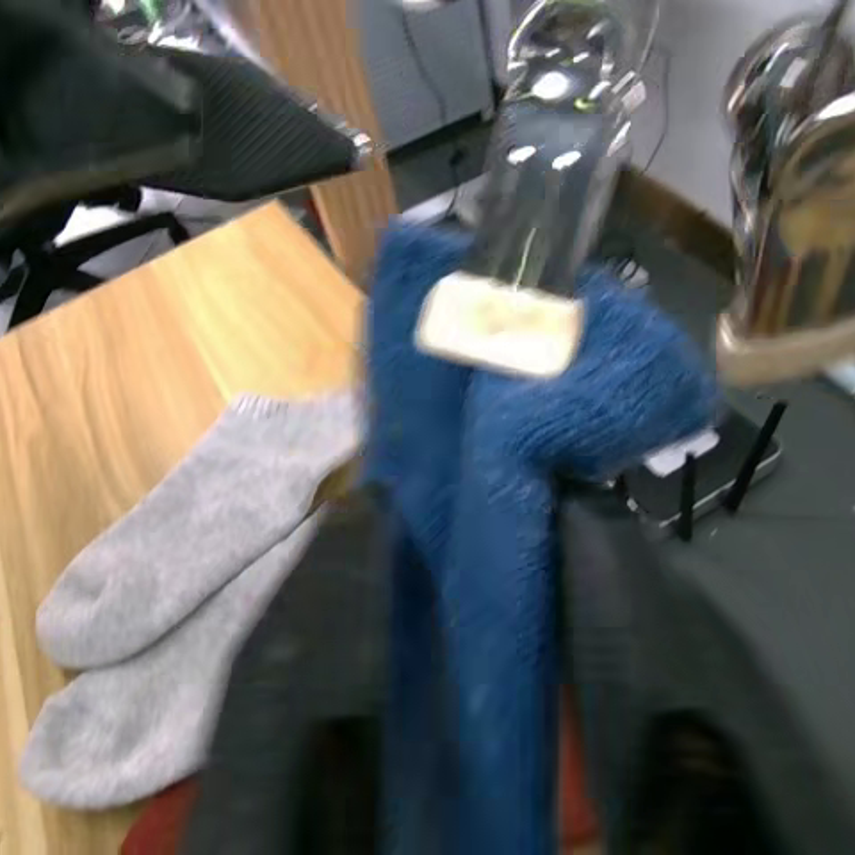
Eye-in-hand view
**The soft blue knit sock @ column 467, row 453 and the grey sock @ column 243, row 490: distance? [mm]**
roughly 262 millimetres

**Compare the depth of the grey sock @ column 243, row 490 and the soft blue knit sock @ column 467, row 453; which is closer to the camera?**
the soft blue knit sock

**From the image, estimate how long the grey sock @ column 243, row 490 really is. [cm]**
roughly 18.0 centimetres

